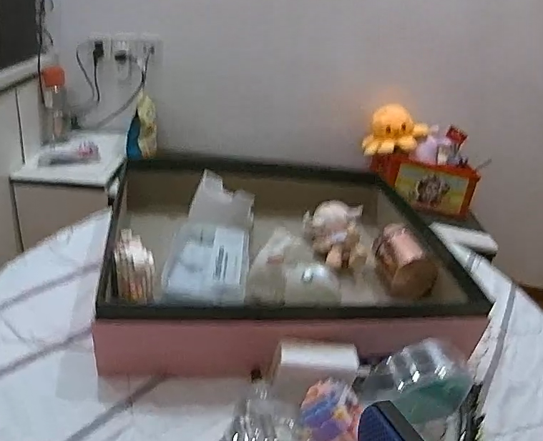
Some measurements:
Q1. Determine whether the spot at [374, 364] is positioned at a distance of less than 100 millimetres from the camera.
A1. no

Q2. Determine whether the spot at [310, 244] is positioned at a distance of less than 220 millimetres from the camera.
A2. no

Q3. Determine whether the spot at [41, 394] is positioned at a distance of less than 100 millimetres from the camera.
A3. no

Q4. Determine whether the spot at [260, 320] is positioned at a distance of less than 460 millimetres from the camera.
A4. yes

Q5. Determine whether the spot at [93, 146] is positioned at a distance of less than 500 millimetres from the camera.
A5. no

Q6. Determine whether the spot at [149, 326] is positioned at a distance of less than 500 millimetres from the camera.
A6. yes

